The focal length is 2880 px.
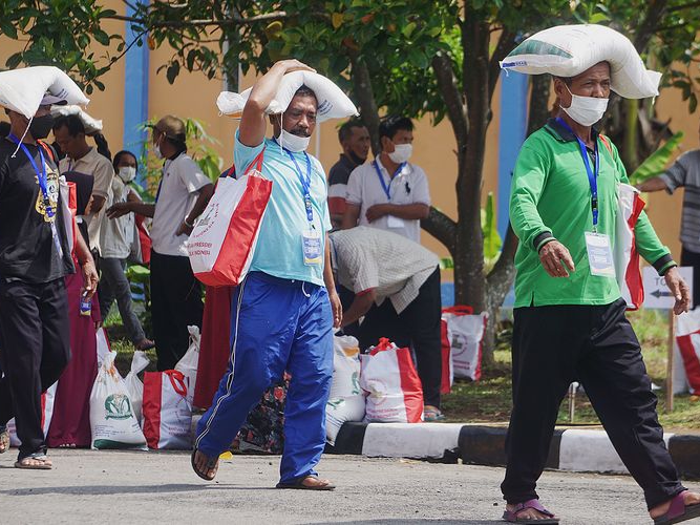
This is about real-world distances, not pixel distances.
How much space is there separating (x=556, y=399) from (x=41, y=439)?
13.4 feet

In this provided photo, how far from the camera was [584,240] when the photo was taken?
10822 mm

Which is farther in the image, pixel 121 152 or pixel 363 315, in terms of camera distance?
pixel 121 152

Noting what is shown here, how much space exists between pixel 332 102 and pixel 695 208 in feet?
28.9

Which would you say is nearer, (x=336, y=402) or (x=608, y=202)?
(x=608, y=202)

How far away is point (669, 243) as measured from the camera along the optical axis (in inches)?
1307

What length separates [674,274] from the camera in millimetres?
11081

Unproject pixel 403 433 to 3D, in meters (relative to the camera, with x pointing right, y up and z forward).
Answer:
(0.32, -1.00, 16.99)

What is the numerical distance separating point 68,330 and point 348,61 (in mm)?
4567

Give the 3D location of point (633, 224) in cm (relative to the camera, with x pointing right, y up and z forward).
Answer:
(111, 15, 1128)

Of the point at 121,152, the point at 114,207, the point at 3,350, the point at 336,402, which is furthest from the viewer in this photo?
the point at 121,152

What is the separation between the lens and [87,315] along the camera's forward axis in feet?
57.0

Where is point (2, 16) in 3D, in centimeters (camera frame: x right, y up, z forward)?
(-220, 156, 1823)

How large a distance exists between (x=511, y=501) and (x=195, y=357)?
23.8ft

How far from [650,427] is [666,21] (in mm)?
14884

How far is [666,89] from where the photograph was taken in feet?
111

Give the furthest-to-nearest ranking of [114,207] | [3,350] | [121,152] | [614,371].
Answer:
1. [121,152]
2. [114,207]
3. [3,350]
4. [614,371]

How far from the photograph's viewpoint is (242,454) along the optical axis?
1695 centimetres

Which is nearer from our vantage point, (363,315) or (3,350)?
(3,350)

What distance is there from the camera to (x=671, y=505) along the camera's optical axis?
10.3 meters

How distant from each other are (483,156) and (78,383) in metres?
6.72

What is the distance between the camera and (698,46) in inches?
1122

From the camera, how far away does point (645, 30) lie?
22.0 metres
